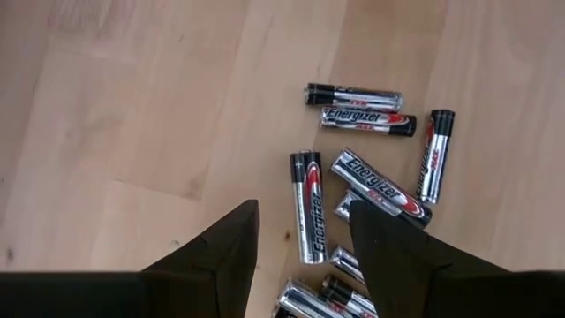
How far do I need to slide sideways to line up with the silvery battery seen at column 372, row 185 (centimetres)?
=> 2.8 cm right
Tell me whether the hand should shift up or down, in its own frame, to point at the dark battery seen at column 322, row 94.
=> up
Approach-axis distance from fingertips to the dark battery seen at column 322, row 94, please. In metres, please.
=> 0.034 m
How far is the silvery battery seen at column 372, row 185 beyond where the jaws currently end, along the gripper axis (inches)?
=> 0.7 in
